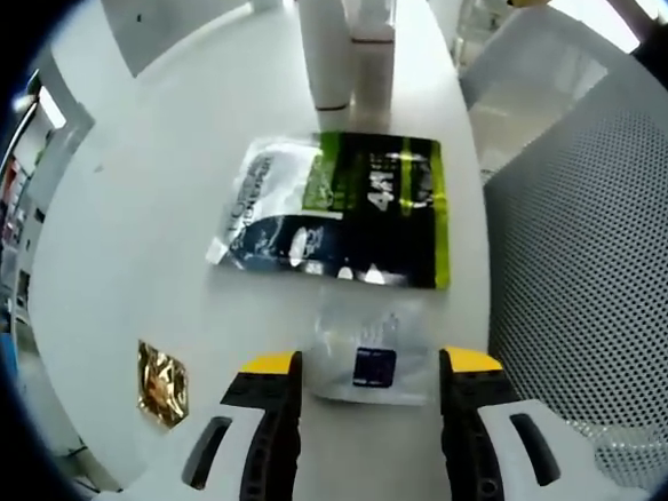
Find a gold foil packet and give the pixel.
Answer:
(162, 382)

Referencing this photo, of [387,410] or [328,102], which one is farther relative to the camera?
[328,102]

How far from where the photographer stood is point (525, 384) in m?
0.096

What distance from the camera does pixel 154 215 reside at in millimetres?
185

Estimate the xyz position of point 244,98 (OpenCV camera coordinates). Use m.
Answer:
(-0.111, -0.175, 0.231)

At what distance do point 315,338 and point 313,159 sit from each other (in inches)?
4.87

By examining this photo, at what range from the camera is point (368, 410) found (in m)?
0.112

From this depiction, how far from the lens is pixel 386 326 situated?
12.7 cm

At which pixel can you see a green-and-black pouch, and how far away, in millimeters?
[344, 208], 154 millimeters

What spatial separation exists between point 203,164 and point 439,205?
0.208 m

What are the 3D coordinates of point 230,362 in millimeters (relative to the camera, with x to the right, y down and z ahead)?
(-66, 69, 131)

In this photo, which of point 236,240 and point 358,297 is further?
point 236,240

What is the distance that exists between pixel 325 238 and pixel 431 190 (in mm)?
79

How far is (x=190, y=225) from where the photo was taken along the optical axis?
6.75 inches

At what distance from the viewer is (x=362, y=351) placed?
12.4 centimetres

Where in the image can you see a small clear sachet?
[371,362]

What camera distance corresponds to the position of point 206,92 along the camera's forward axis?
0.262 m

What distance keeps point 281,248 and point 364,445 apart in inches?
5.08

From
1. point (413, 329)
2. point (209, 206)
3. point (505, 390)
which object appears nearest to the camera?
point (505, 390)

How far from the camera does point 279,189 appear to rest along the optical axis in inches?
6.54
